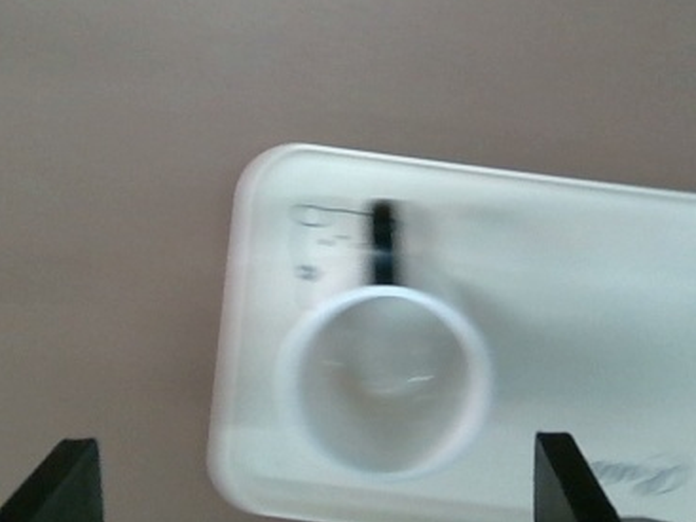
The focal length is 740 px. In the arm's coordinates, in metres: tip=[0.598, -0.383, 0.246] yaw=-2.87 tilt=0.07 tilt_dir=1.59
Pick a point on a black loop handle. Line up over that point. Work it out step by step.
Black loop handle: pixel (384, 247)
Spot straight below the gripper: (357, 215)
Error right in the image ≈ 0.015 m
Error up in the image ≈ -0.018 m
Image right, in the arm's axes = (cos(yaw), sin(yaw)) = (cos(-2.87), sin(-2.87)) = (-0.963, -0.268)
Image up, in the arm's axes = (-sin(yaw), cos(yaw)) = (0.268, -0.963)
Move = error right × image right + error up × image up = 0.015 × (-0.963, -0.268) + (-0.018) × (0.268, -0.963) = (-0.019, 0.013) m
Goal = tip + move = (0.598, -0.383) + (-0.019, 0.013) = (0.579, -0.370) m
Distance to move = √((-0.019)² + 0.013²) = 0.023 m
Lined up already (within 0.02 m)? 0.023 ≥ 0.02, so no
